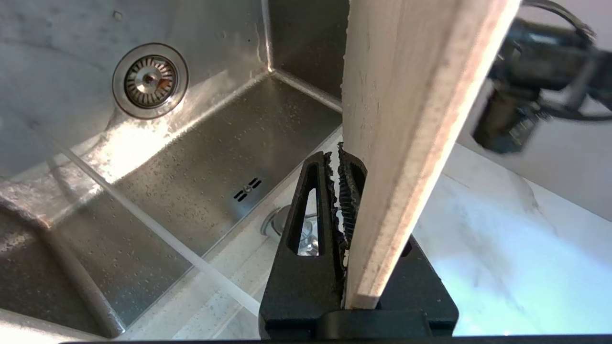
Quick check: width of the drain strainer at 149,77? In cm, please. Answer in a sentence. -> The breadth of the drain strainer at 149,77 is about 11.1 cm.
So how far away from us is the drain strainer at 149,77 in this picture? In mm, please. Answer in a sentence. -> Seen from the camera, the drain strainer at 149,77 lies at a depth of 451 mm.
